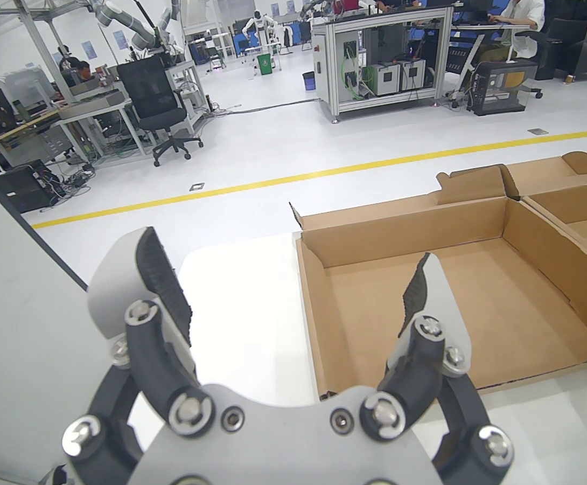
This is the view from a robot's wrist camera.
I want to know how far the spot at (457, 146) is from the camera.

It's about 2.19 meters away.

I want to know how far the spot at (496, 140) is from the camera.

It's about 2.17 meters away.

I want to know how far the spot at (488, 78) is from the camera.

It's about 2.41 meters away.

